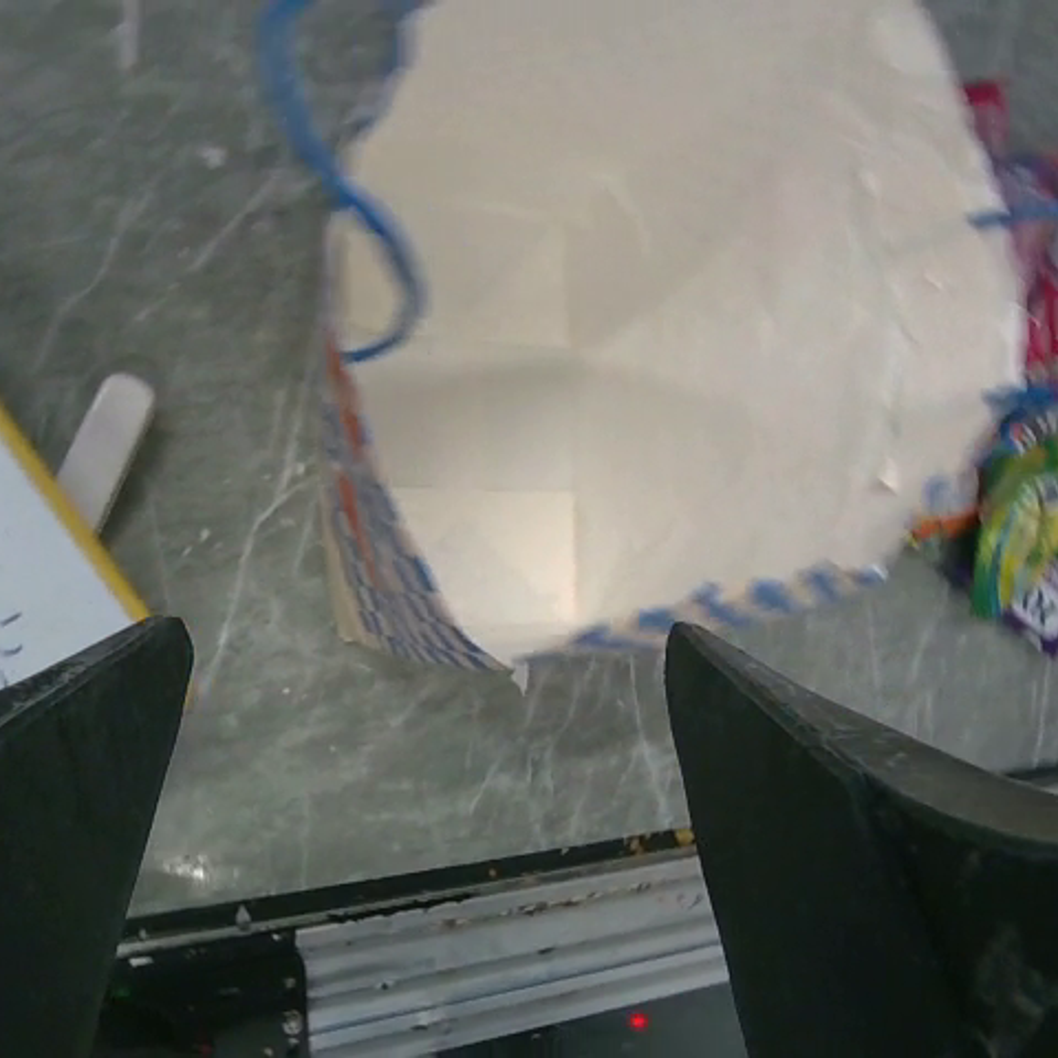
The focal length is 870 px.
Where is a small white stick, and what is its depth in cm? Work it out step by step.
Pixel: (106, 448)
Edges: (74, 435), (134, 464)
Span in the image = sqrt((134 - 74)**2 + (464 - 435)**2) = 67 px
Actual span ~ 3.2 cm
Depth = focal length * actual span / span in the image = 870 * 3.2 / 67 = 41.6 cm
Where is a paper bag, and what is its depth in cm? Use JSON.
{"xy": [684, 331], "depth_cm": 50.2}
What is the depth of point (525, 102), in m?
0.41
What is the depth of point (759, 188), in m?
0.42
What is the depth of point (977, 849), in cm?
6.4
